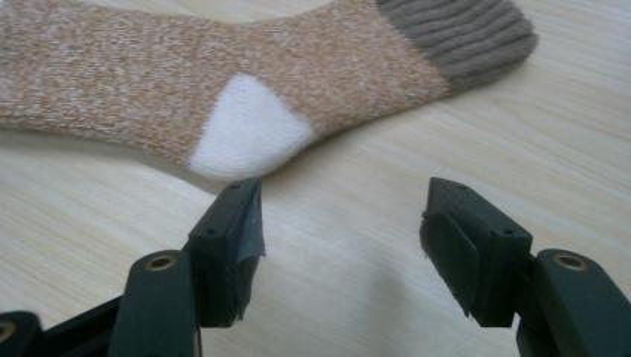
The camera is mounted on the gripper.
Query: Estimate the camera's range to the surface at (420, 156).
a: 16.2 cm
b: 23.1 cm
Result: a
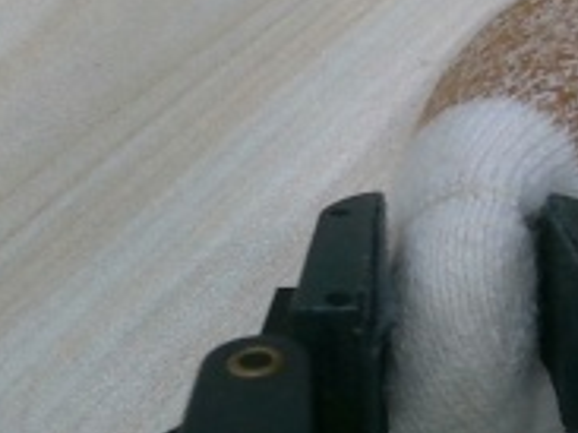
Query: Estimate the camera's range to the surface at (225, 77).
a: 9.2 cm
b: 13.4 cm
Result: b
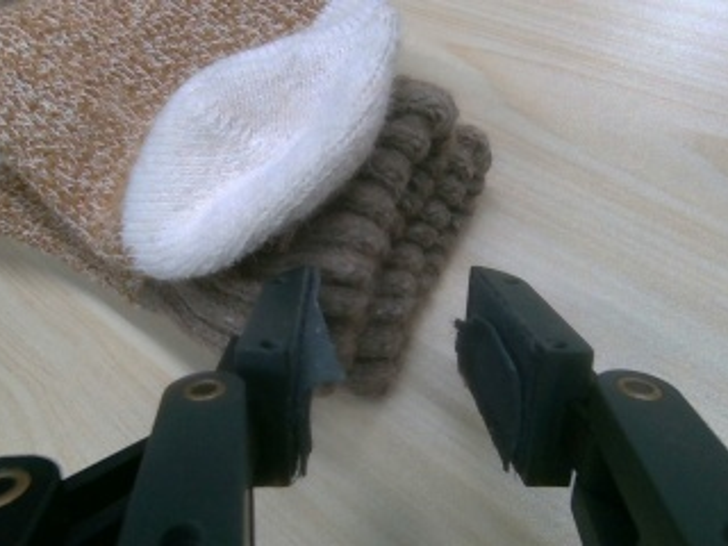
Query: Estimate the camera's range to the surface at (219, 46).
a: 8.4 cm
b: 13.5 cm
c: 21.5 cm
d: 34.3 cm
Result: b
